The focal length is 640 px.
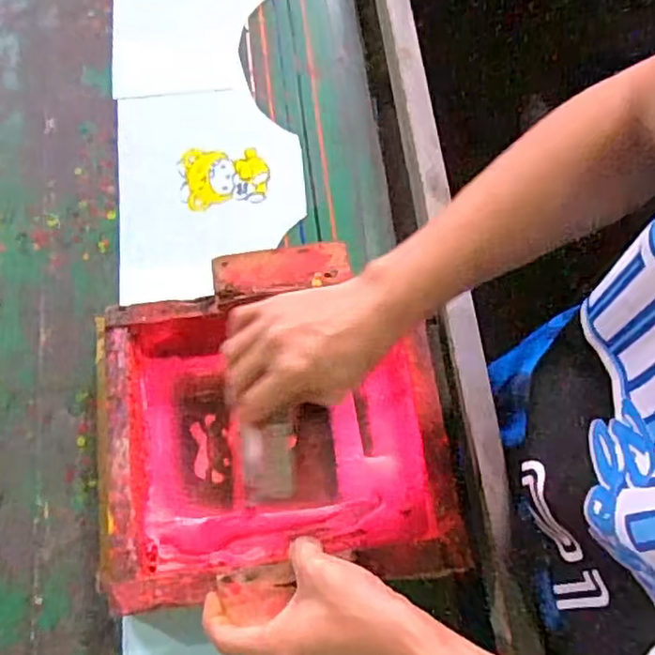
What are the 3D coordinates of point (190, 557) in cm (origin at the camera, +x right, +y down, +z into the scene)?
(-11.1, 18.6, 51.9)

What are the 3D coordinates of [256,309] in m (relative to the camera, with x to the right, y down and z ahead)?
(-0.052, -0.013, 0.473)

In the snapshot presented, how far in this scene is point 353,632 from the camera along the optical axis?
1.318ft

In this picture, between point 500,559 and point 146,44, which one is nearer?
point 500,559

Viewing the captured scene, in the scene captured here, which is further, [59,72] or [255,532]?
[59,72]

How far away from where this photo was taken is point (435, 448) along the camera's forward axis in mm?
522

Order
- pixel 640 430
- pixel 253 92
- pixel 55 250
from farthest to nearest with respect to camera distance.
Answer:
pixel 253 92 > pixel 55 250 > pixel 640 430

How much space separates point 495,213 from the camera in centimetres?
43.7

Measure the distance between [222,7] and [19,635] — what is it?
637mm

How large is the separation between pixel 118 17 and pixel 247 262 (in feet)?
1.17

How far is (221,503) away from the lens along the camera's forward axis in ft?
1.76

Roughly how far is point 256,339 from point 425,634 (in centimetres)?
22.1

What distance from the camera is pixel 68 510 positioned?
0.54 meters

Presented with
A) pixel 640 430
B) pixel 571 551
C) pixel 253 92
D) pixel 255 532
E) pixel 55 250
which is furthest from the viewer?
pixel 253 92

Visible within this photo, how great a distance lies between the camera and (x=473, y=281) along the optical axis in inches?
18.02

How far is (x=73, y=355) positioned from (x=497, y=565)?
0.41 metres

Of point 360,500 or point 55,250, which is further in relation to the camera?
point 55,250

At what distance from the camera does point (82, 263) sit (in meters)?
0.60

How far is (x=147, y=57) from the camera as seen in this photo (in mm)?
678

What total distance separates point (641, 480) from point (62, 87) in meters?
0.65

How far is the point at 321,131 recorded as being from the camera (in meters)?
0.67

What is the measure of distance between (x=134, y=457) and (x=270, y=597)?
16.6cm

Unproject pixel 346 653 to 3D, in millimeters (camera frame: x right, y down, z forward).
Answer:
(12, 206, 405)
